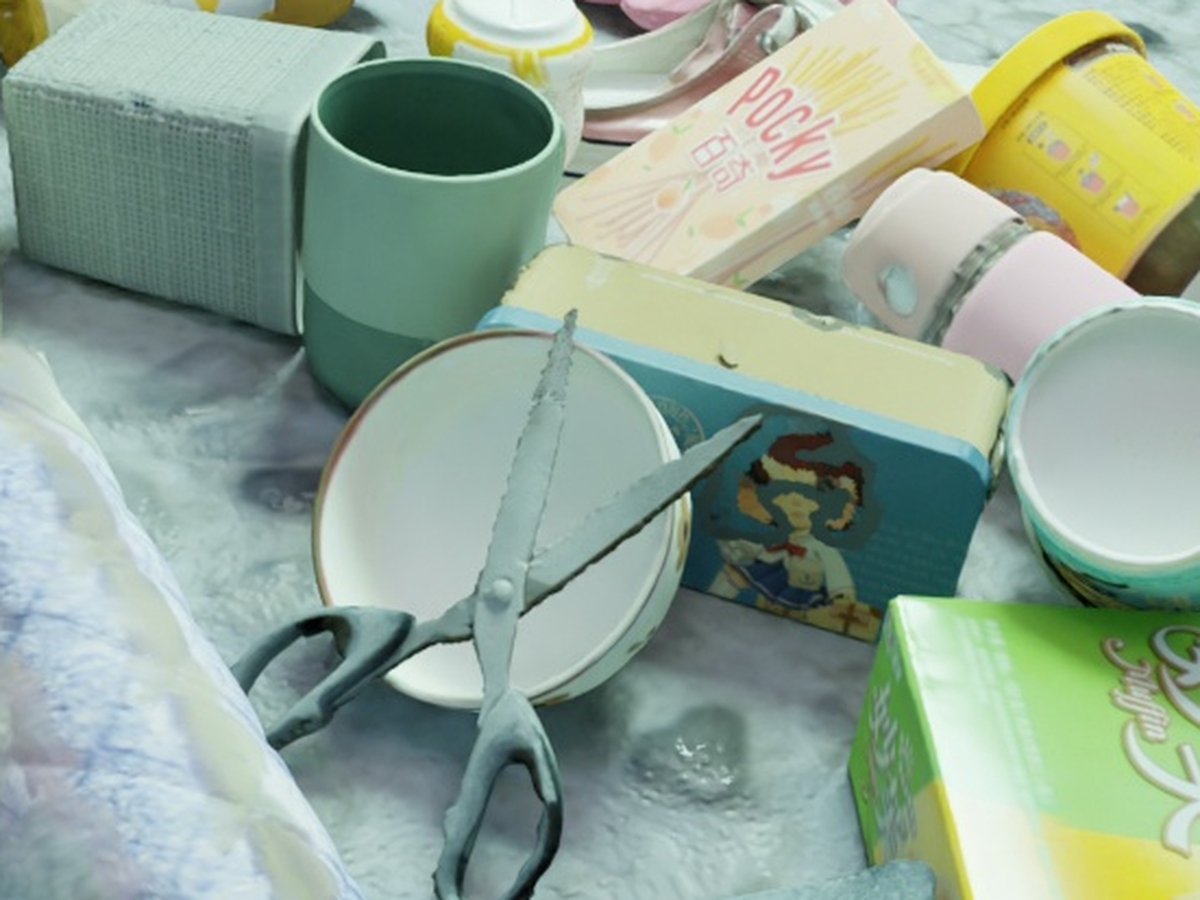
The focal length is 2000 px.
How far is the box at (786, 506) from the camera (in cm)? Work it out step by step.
Edge pixels: (479, 322), (993, 476)
Real size ≈ 17.4 cm
Size in pixels = sqrt((993 - 479)^2 + (476 - 322)^2) = 537 px
Depth = focal length * real size / size in pixels = 2000 * 17.4 / 537 = 64.8 cm
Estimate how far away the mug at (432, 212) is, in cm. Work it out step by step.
Edge pixels: (361, 65), (361, 402)
Real size ≈ 11.8 cm
Size in pixels = 402 - 65 = 337 px
Depth = focal length * real size / size in pixels = 2000 * 11.8 / 337 = 70.0 cm
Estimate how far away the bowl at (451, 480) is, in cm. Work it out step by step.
Edge pixels: (311, 519), (692, 519)
Real size ≈ 11.4 cm
Size in pixels = 692 - 311 = 381 px
Depth = focal length * real size / size in pixels = 2000 * 11.4 / 381 = 59.8 cm
